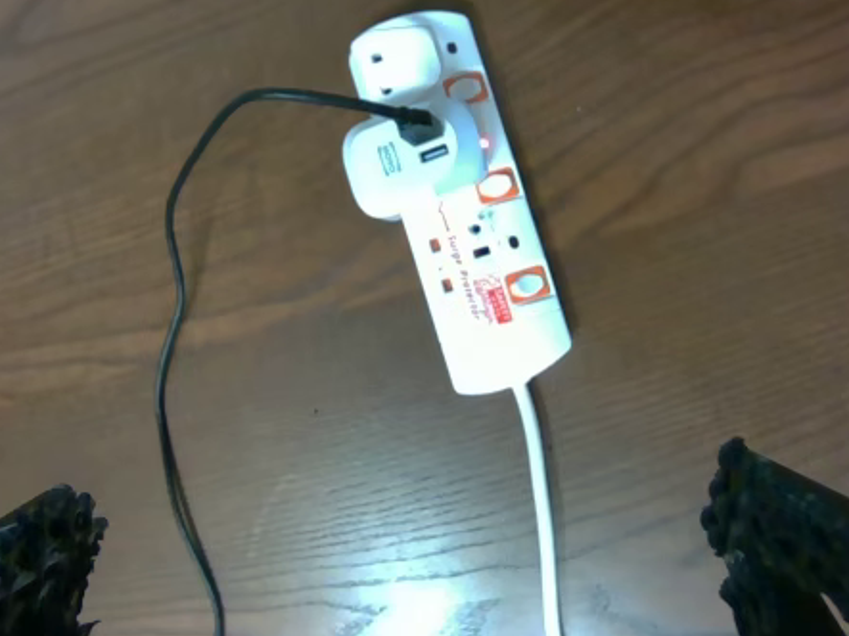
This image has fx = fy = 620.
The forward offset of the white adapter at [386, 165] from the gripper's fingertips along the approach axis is 23.0 centimeters.
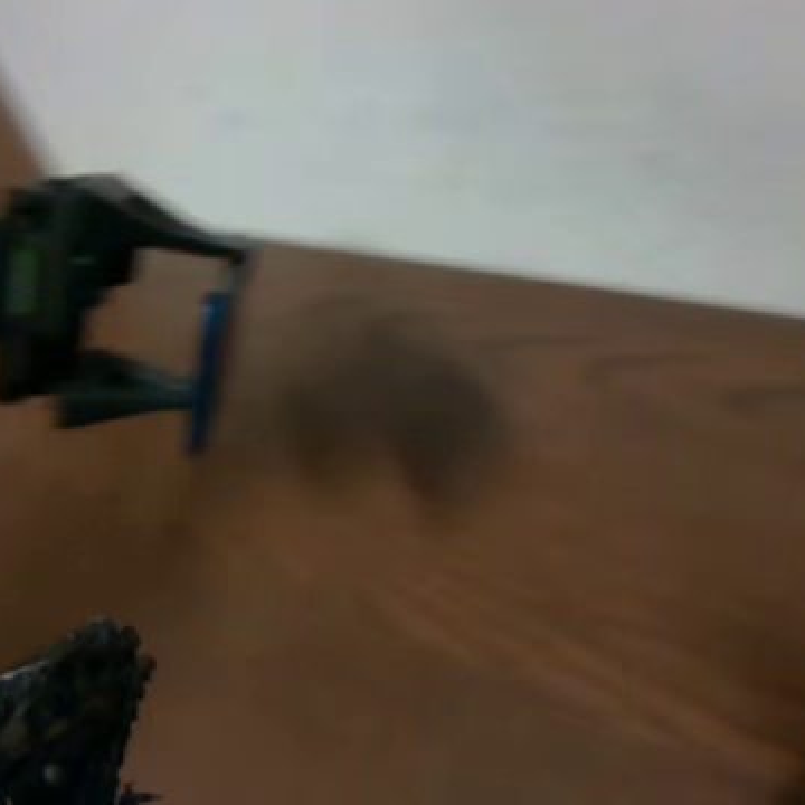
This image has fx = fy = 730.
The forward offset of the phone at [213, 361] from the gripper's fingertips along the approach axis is 21.2 centimeters.
